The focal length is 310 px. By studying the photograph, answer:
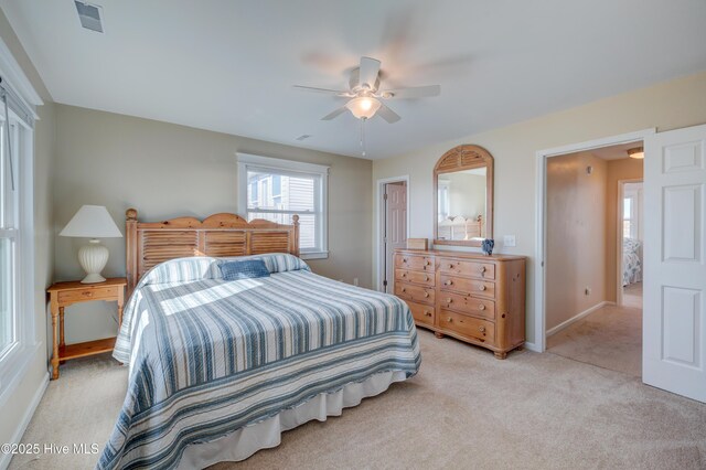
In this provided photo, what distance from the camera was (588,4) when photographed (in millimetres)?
1675

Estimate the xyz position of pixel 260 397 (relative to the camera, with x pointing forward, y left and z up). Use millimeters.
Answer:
(1813, 537, -949)

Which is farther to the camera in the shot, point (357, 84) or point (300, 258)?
point (300, 258)

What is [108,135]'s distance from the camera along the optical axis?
3.32 m

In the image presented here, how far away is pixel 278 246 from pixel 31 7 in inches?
122

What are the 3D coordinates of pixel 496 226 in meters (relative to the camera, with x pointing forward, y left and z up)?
(3.78, -1.75, 0.10)

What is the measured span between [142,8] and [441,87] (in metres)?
2.13

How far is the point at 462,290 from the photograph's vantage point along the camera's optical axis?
3510 mm

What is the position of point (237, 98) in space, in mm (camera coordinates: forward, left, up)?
(2936, 1088, 1286)

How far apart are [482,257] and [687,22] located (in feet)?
7.20

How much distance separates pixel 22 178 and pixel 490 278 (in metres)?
4.00

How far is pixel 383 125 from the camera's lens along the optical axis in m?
3.64

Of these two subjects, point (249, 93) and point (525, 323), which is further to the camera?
point (525, 323)

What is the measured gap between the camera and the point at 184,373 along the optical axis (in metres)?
1.59

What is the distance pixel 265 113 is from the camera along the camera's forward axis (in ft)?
10.8

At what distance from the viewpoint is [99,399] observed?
2.37 metres

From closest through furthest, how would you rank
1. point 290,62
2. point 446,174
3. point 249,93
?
point 290,62
point 249,93
point 446,174

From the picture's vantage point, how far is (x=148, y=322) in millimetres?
1964

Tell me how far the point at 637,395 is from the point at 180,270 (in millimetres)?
4230

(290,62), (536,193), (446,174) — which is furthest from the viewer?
(446,174)

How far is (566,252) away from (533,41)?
305 cm

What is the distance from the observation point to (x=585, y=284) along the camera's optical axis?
461 cm

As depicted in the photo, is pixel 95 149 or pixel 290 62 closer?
pixel 290 62
